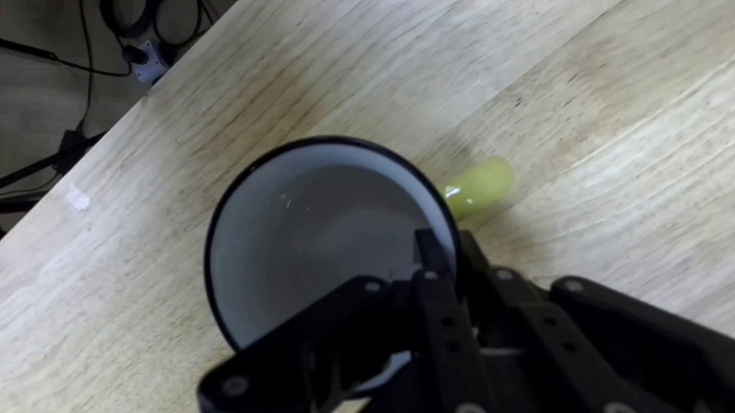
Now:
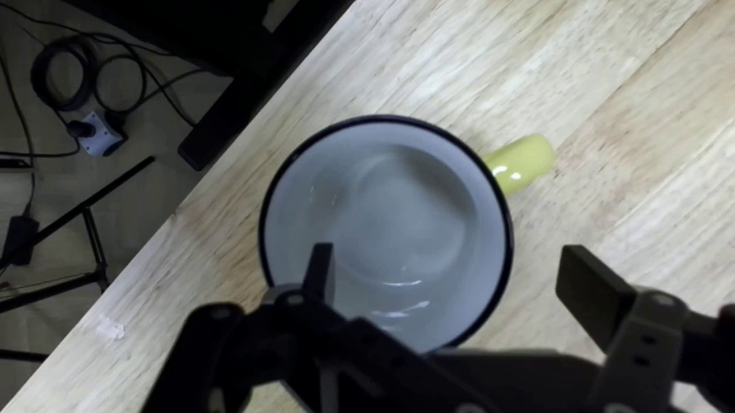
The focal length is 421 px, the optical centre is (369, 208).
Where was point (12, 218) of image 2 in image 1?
[66, 131]
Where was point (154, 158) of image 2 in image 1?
hidden
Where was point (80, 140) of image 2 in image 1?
[133, 65]
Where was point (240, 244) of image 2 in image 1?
[199, 134]
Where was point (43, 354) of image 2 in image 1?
hidden
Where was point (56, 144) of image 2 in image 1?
[113, 67]
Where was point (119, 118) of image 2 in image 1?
[171, 50]
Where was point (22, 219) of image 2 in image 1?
[74, 134]
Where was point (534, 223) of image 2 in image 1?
[487, 152]
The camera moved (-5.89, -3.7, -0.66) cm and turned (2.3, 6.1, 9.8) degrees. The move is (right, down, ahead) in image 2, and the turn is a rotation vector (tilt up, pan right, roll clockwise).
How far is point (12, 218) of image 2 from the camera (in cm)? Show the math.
Same point in image 1: (66, 131)
Lens distortion: small
With the camera's turn undone = (66, 131) rotated by (-2.3, -6.1, -9.8) degrees = (-15, 203)
Shift in x = -15 - 12 = -27 px
Pixels from centre = -15 - 369 = -384 px
Depth = (focal length × move right - pixels from centre × move ahead) / shift = (421 × (-5.89) - (-384) × (-0.66)) / (-27) = (-2479.69 - 253.44) / (-27) = -2733.13 / (-27) = 101.2 cm
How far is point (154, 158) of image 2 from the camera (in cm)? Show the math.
Same point in image 1: hidden, so can't triangulate
Depth ≈ 97.6 cm
